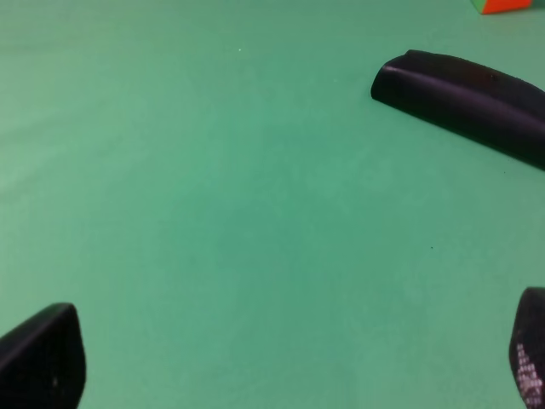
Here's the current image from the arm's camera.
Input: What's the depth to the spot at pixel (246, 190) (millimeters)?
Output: 415 mm
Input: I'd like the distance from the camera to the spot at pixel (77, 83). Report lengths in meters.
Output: 0.475 m
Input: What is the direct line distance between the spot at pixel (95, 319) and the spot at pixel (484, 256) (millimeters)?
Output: 282 mm
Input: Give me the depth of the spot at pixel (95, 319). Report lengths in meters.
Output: 0.355 m
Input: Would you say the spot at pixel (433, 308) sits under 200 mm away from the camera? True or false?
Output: false
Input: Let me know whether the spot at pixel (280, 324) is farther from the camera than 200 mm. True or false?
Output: true
